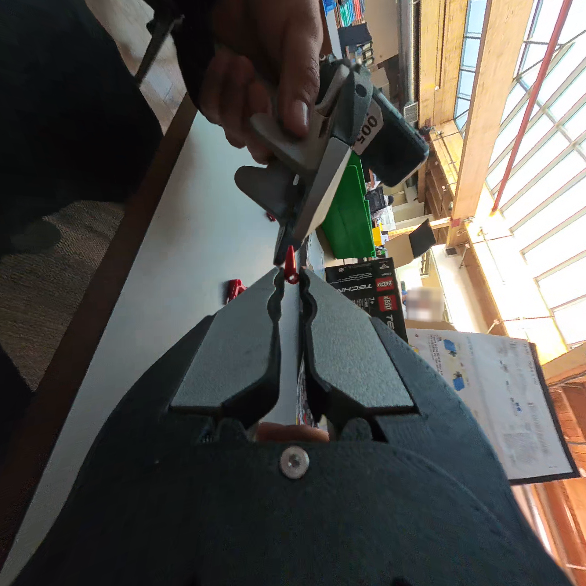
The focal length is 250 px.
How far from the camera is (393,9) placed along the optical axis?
16.006 ft

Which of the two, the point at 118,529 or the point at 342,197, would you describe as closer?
the point at 118,529

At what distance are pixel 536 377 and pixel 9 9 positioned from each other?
0.964m

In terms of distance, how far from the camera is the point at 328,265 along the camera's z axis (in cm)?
58.8

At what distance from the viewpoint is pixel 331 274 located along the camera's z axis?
525 mm

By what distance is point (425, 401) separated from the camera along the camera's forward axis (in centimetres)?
6.6

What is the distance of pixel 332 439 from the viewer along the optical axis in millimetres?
118

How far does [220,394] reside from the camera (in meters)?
0.067

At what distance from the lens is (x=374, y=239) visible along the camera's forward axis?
8.623ft

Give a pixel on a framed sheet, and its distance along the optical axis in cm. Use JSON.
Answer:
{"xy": [494, 406], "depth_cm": 51.8}

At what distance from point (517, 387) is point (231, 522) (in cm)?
75.2

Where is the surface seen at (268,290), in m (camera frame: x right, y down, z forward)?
(-0.011, -0.001, 0.111)

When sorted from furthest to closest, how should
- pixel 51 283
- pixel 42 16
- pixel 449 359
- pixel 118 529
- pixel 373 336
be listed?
pixel 51 283 → pixel 449 359 → pixel 42 16 → pixel 373 336 → pixel 118 529

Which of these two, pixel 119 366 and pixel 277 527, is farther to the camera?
pixel 119 366

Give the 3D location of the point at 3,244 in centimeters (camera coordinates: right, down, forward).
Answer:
(-22.2, -3.7, 18.9)

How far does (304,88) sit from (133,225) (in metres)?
0.129

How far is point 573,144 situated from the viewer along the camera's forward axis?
4.942 meters

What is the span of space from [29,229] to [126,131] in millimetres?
635

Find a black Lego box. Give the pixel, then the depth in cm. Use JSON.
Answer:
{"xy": [374, 291], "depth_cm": 46.2}
